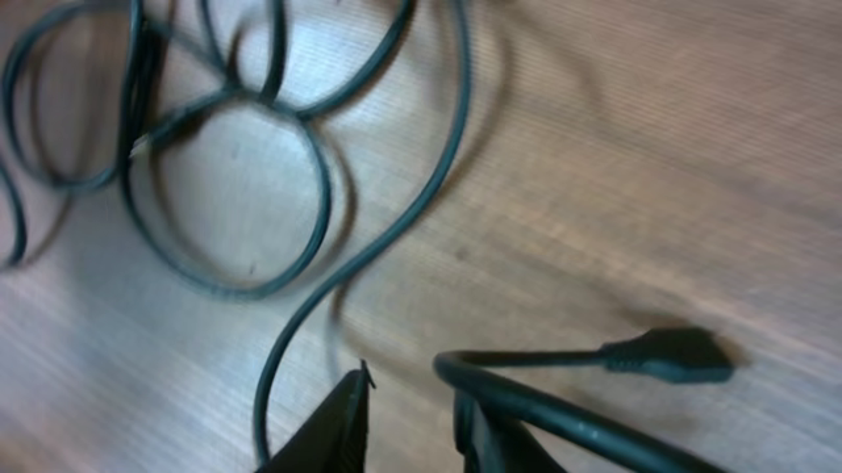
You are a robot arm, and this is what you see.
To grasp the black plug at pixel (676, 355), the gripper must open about 0.020 m.
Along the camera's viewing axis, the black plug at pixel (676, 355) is 0.162 m out.
